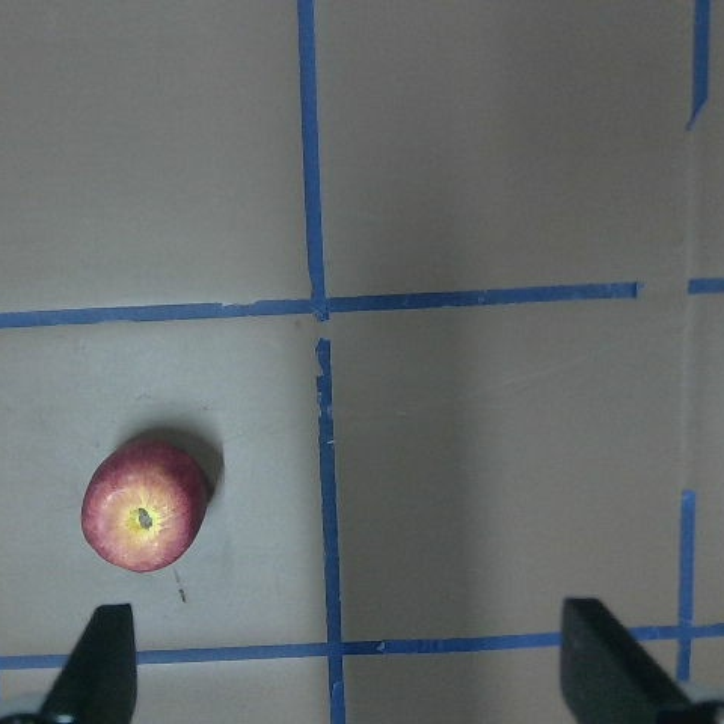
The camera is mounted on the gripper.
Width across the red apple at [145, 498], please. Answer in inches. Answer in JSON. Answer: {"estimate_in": 2.7}
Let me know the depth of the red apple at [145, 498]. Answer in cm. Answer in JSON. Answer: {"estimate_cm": 40.7}
